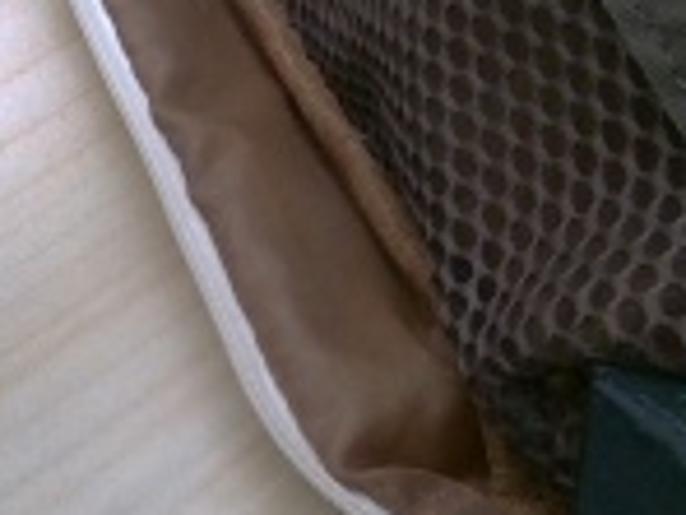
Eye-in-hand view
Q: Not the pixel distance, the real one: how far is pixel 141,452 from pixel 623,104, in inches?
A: 2.8in
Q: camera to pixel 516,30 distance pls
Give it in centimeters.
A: 11.9cm
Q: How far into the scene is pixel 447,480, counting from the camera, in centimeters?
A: 11.9cm
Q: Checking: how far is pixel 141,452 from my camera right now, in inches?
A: 5.2in
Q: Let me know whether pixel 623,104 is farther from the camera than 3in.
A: Yes
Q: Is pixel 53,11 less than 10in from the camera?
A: Yes
